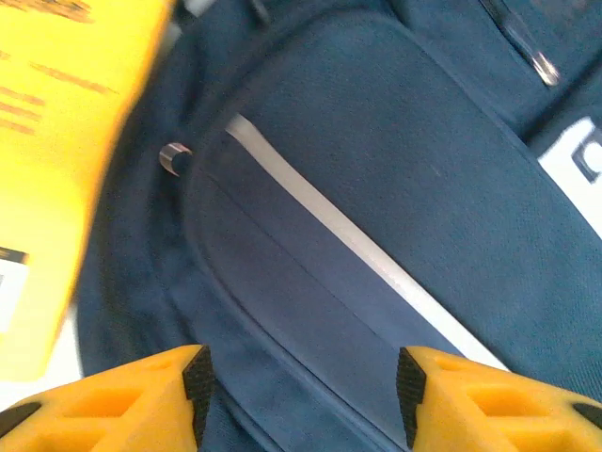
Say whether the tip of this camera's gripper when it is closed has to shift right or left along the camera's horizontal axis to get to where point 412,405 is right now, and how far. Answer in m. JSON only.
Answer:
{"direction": "right", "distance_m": 0.024}

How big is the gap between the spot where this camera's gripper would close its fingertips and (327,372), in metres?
0.061

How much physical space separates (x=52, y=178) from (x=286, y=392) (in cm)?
14.1

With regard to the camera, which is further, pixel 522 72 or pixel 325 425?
pixel 522 72

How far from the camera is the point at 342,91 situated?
161 mm

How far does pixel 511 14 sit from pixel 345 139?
0.127 meters

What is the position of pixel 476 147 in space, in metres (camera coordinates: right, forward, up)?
(0.088, 0.184, 0.040)

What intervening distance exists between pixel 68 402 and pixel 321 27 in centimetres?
16.2

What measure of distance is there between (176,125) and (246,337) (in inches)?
3.68

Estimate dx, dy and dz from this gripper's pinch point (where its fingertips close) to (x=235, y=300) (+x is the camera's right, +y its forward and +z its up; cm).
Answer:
(-2.6, 4.9, 0.6)

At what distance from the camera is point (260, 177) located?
0.149 m

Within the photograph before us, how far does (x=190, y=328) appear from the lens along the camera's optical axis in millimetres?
146

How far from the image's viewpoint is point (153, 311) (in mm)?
146

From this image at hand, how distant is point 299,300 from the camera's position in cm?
14.6

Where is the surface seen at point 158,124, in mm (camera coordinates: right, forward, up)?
(-61, 160, 45)

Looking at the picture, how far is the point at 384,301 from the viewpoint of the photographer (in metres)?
0.158

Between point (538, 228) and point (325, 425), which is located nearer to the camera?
point (325, 425)

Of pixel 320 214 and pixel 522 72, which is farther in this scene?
pixel 522 72

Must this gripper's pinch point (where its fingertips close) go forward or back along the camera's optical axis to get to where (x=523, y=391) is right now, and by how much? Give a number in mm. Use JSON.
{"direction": "back", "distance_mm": 26}

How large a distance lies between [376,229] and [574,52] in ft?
0.555

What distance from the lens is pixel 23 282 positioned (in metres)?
0.169

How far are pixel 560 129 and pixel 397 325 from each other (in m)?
0.151

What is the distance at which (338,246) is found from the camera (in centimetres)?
15.5

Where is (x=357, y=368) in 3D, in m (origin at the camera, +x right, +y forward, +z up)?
(0.024, 0.153, -0.058)

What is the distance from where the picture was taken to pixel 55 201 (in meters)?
0.168
